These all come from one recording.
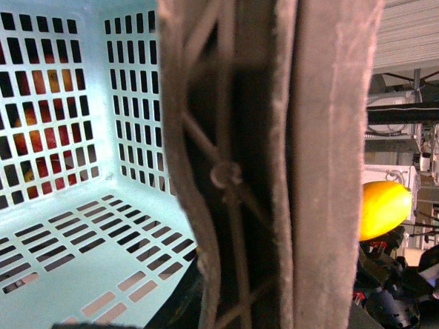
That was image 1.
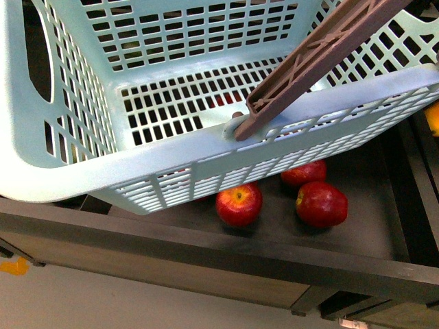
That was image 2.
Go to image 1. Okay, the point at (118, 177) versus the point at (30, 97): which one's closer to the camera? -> the point at (30, 97)
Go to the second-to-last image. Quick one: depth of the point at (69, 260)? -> 25.5 cm
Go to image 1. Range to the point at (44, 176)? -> 30.1 cm
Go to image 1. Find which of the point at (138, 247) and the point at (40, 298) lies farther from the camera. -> the point at (138, 247)
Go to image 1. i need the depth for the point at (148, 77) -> 28.1 cm
